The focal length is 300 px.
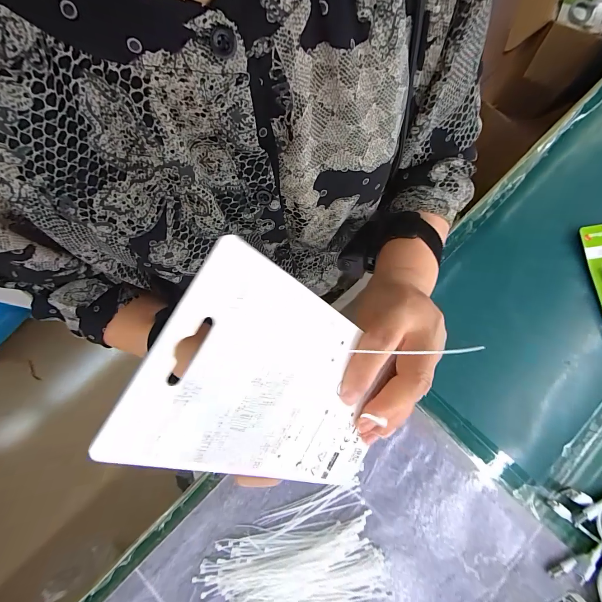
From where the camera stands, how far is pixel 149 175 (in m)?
0.181

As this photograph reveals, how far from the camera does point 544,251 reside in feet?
1.344

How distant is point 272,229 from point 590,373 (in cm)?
43.7

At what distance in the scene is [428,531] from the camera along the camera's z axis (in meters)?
0.332

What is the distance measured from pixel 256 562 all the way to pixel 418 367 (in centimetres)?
29.1

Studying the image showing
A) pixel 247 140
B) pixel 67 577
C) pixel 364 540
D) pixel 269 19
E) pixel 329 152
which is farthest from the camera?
pixel 67 577

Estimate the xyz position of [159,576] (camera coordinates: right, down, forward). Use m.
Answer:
(-0.149, 0.290, 0.315)

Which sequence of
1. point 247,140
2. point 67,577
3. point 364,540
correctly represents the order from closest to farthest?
point 247,140 < point 364,540 < point 67,577

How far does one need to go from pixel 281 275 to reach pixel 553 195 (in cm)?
50.6

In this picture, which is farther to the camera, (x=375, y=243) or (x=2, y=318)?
(x=2, y=318)

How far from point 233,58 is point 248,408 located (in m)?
0.175

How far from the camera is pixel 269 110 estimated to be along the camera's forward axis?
178 mm

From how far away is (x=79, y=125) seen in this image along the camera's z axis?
0.494ft

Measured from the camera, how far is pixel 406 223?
0.337 m

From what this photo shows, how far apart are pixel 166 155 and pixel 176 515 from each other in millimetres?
361

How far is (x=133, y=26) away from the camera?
13.0cm

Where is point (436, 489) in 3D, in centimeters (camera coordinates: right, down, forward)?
(15.6, 21.6, 34.2)

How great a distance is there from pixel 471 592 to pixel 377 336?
35.2 cm

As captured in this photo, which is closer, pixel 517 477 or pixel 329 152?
pixel 329 152

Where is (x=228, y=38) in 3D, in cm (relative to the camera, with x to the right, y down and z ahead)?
(-3.5, -12.5, 14.3)

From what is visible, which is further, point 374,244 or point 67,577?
point 67,577

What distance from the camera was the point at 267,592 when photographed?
305 mm

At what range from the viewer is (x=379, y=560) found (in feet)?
1.052
